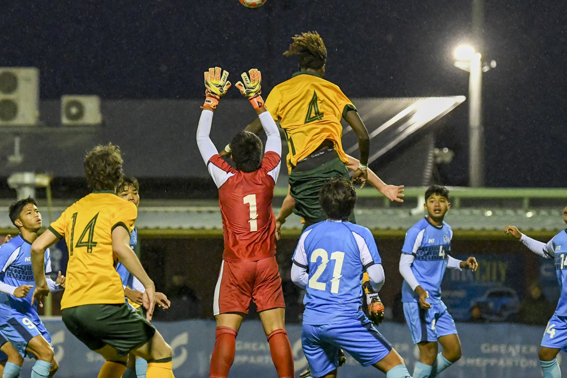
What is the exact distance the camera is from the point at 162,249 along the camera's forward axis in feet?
132

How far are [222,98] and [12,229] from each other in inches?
1009

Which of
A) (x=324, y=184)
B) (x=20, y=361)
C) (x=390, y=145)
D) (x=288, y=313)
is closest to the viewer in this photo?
(x=324, y=184)

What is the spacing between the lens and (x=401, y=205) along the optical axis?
153 ft

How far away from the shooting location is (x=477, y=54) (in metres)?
48.4

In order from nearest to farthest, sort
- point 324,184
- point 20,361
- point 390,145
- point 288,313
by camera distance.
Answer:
point 324,184 < point 20,361 < point 288,313 < point 390,145

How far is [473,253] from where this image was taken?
39777 millimetres

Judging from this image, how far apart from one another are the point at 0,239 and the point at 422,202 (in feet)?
32.9

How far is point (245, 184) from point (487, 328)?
1708cm

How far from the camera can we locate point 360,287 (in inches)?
491

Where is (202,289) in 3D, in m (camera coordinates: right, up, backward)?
(-1.99, -2.48, -41.77)

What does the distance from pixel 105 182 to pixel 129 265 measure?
0.80 meters

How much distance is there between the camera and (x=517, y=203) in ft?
160

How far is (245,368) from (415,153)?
26.0 meters

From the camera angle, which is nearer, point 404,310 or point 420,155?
point 404,310

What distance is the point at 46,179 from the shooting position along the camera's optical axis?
128ft

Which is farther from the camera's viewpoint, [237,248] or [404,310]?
[404,310]

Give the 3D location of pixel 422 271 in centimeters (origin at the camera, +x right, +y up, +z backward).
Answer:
(151, -90, -1838)

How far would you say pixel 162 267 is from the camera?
40.3 meters

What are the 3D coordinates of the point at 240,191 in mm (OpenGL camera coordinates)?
(-354, -19, -13983)

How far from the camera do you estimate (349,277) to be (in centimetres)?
1233

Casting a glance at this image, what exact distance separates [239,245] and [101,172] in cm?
245

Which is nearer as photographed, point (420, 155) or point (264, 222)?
point (264, 222)
